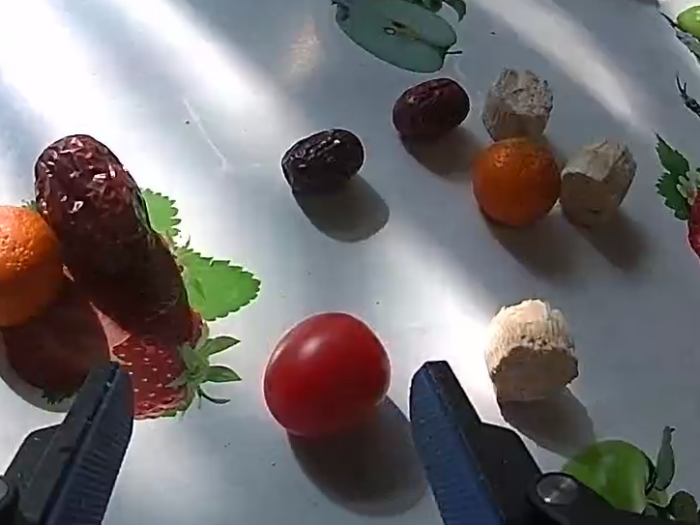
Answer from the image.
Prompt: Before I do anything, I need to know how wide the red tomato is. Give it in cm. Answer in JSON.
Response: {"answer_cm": 3.2}

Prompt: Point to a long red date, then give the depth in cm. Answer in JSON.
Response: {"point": [107, 235], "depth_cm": 15.3}

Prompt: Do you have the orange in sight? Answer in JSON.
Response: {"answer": true}

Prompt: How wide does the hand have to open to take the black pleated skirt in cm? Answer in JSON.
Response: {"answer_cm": null}

